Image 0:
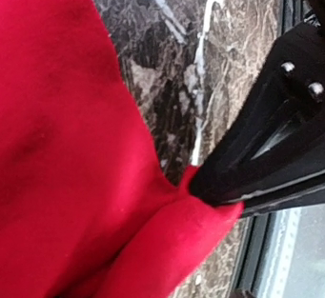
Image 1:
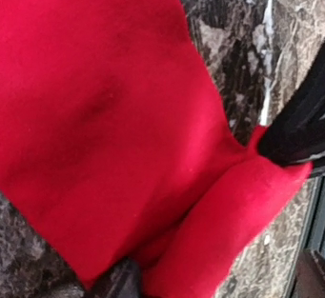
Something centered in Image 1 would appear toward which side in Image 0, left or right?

Left.

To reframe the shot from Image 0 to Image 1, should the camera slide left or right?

Left.

